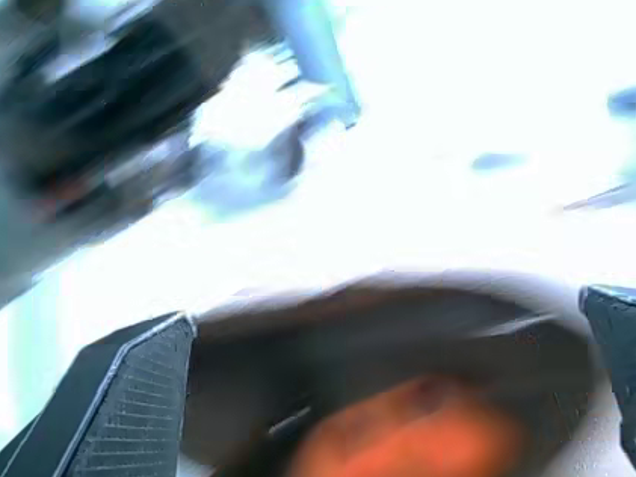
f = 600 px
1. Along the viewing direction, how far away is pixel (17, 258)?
197mm
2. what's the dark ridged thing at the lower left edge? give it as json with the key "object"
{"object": "gripper finger"}
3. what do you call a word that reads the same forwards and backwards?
it's called a palindrome, like "level".
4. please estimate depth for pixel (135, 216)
192mm
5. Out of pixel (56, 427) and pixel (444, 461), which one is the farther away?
pixel (444, 461)
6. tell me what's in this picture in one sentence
it's a very blurry, overexposed view between two dark gripper fingers, with a bright white surface, a dark rounded area with something orange in it, and some blurry dark and bluish shapes at the upper left.
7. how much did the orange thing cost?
can't tell from the photo
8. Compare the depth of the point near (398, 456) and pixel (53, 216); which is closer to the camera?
pixel (53, 216)
